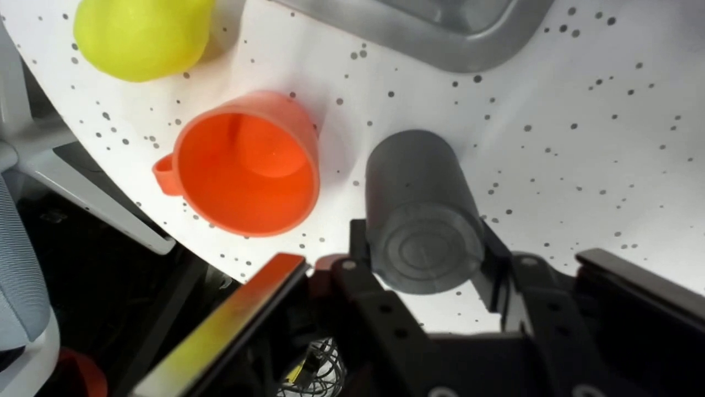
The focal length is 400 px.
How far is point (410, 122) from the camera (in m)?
0.180
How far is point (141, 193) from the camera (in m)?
0.215
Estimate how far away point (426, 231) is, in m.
0.138
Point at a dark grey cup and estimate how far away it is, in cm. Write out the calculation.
Position in the image: (419, 170)
Opposite edges: (366, 224), (473, 199)
Size in the image = sqrt((473 - 366)**2 + (224 - 199)**2) = 110 px
Actual size ~ 3.9 cm
Distance = focal length * actual size / size in the image = 400 * 3.9 / 110 = 14.2 cm
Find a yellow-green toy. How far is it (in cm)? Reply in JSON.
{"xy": [143, 36], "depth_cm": 13.9}
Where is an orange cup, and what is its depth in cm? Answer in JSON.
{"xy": [247, 170], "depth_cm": 19.5}
